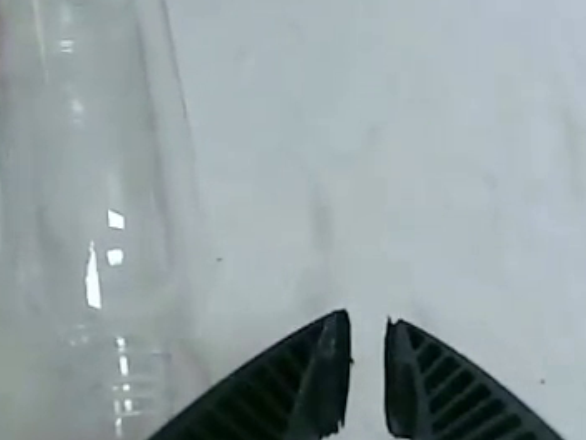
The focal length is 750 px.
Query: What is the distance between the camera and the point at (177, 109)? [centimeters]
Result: 21.9
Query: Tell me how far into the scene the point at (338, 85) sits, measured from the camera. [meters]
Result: 0.221
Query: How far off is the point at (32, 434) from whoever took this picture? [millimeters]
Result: 177
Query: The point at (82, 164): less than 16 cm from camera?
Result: no
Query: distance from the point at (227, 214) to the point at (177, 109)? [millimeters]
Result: 38
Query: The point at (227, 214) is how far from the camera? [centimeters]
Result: 20.1
